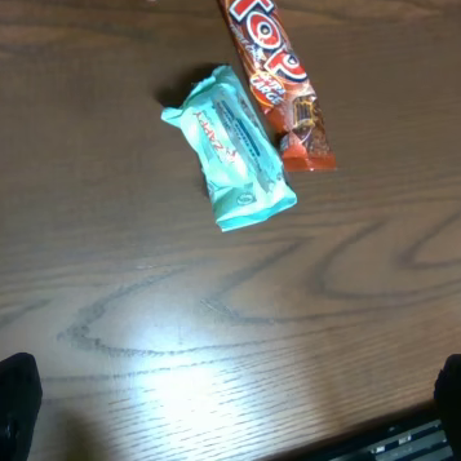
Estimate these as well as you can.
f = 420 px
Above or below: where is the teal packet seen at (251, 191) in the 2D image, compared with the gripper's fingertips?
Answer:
above
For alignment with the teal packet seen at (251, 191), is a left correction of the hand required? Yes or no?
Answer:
no
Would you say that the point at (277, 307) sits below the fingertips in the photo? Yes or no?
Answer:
no
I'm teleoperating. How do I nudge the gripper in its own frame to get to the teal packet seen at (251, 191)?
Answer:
1.1 cm right; 4.1 cm down; 22.4 cm forward
